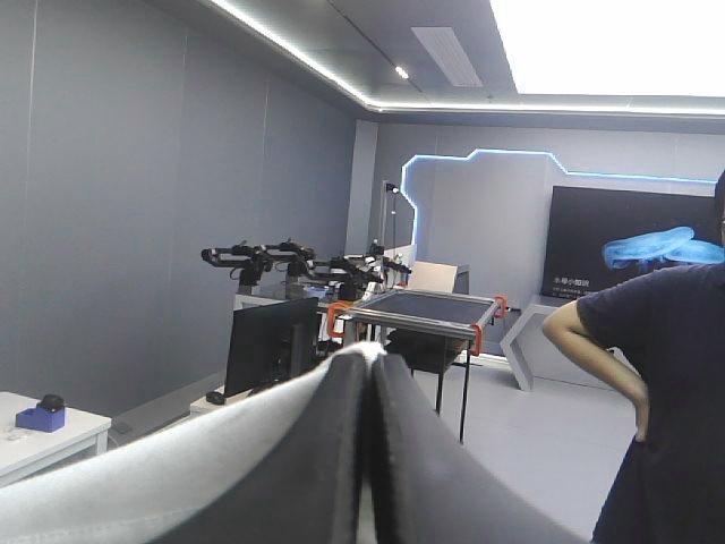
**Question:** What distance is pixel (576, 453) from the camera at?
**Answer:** 3.25 m

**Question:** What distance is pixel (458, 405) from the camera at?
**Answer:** 3.49 m

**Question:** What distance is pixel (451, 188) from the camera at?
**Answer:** 4.98 m

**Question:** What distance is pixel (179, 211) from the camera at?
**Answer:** 3.10 m

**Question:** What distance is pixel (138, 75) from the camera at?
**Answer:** 2.73 m

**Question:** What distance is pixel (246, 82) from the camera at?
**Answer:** 3.55 m

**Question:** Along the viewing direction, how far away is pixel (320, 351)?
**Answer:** 2.72 m

